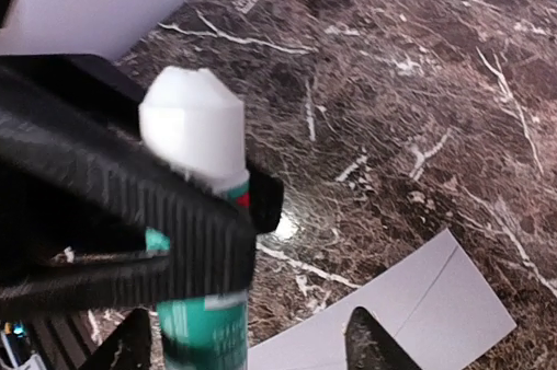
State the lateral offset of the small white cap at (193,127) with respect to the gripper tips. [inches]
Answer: Left 0.4 inches
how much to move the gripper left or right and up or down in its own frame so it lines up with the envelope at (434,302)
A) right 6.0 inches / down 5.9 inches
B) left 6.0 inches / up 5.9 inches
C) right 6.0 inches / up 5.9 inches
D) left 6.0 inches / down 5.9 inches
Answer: A
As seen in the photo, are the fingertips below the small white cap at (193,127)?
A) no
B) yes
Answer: B
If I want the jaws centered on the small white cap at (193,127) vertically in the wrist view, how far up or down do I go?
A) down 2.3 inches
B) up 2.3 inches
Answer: B
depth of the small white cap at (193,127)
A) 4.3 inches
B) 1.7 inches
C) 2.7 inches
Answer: C
